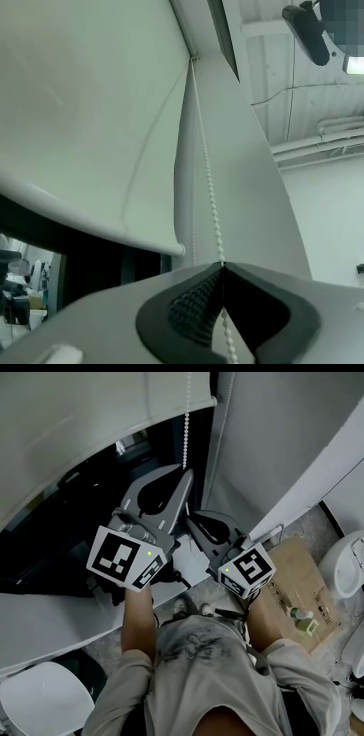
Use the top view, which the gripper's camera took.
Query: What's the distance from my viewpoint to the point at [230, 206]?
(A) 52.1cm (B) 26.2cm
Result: B
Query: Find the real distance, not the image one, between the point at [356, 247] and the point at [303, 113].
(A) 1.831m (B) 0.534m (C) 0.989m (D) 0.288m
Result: A
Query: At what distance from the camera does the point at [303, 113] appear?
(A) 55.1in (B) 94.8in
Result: A
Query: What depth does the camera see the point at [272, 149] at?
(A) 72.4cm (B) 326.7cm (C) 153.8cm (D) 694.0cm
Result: C
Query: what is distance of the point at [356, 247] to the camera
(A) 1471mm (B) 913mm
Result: B
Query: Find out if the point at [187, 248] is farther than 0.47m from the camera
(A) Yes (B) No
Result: B
